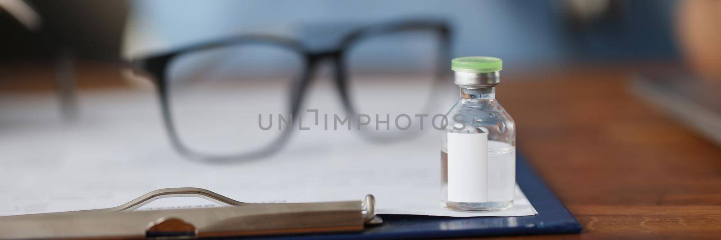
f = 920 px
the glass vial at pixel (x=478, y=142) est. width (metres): 0.027
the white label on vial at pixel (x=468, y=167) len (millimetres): 25
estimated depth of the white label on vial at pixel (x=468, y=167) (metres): 0.339
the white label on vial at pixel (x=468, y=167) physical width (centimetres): 1.5
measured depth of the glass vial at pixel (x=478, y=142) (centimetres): 33.7
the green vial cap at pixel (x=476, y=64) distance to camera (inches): 13.0
